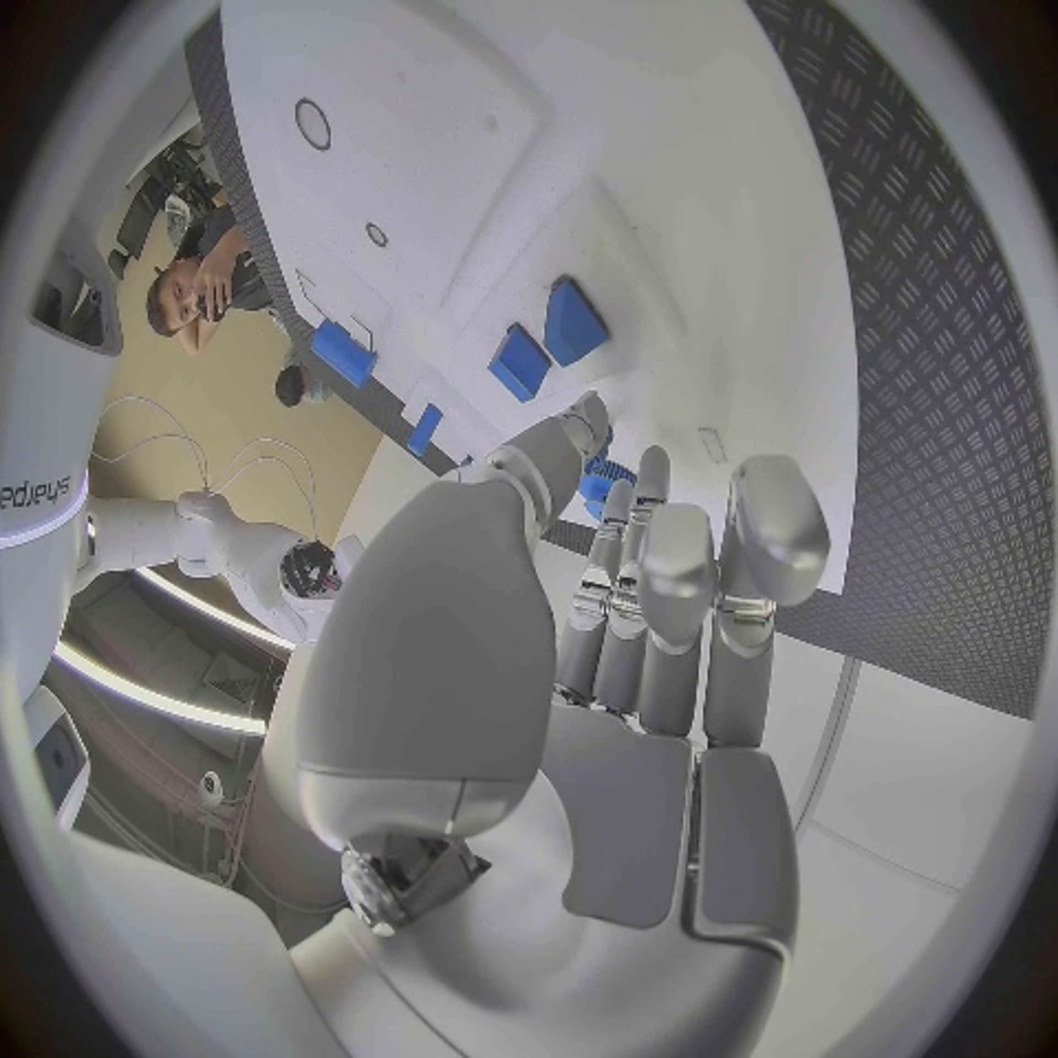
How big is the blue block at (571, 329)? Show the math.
Physical size ~ 2.0 cm
Endpoints: (549, 297), (588, 353)
Size in pixels = sqrt((588 - 549)**2 + (353 - 297)**2) = 68 px
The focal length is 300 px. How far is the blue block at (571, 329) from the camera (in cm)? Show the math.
Depth = focal length * physical size / size in pixels = 300 * 2.0 / 68 = 8.8 cm
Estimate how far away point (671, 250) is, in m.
0.062
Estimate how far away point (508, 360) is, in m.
0.115
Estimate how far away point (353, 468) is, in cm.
208.7
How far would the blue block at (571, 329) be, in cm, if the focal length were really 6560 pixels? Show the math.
Depth = focal length * physical size / size in pixels = 6560 * 2.0 / 68 = 192.9 cm
